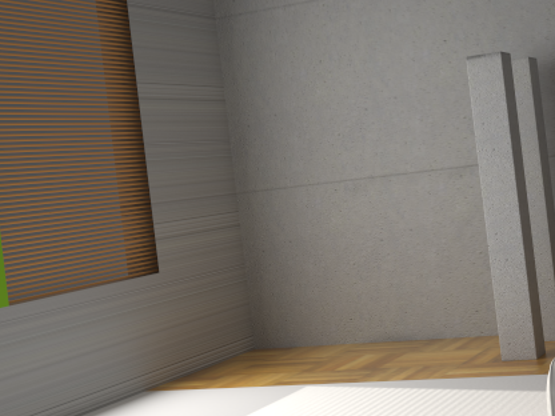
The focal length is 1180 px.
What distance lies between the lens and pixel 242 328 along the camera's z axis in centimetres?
810

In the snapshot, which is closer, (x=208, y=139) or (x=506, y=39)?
(x=506, y=39)

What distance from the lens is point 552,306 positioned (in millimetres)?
6908

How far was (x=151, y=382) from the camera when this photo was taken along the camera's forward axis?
23.2ft

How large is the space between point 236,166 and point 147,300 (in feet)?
4.78

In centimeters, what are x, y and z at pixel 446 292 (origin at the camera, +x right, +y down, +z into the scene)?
(109, 55, 757)

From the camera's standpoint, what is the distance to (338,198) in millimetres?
7868

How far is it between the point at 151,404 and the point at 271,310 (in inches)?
70.8

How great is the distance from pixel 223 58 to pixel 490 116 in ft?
7.95

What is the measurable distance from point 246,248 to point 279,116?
95 cm

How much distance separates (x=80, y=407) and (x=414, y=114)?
2.81 metres

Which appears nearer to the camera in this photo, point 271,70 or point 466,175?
point 466,175

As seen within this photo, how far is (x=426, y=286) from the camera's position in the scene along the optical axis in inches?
300

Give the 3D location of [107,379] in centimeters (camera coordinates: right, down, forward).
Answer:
(-95, 96, 668)

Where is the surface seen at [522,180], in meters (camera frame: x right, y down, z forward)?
(1.36, -0.15, 6.46)

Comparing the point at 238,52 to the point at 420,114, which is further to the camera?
the point at 238,52

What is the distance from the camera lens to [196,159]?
7.78 metres

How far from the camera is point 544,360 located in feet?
20.7

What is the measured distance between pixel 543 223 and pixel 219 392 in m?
2.13

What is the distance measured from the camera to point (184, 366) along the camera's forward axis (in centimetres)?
741

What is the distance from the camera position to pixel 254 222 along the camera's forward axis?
816cm
